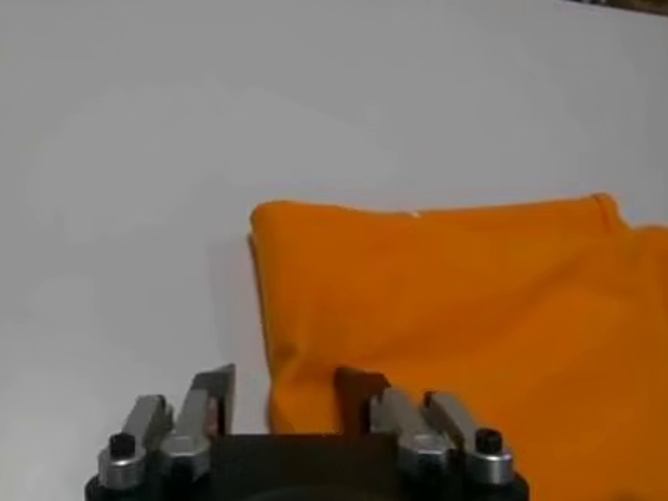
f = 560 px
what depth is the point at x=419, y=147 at 38.2 cm
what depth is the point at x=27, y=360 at 20.2 cm
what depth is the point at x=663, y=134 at 52.1 cm
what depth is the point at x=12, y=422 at 18.7 cm
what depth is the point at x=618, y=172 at 45.0 cm
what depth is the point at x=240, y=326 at 24.7 cm
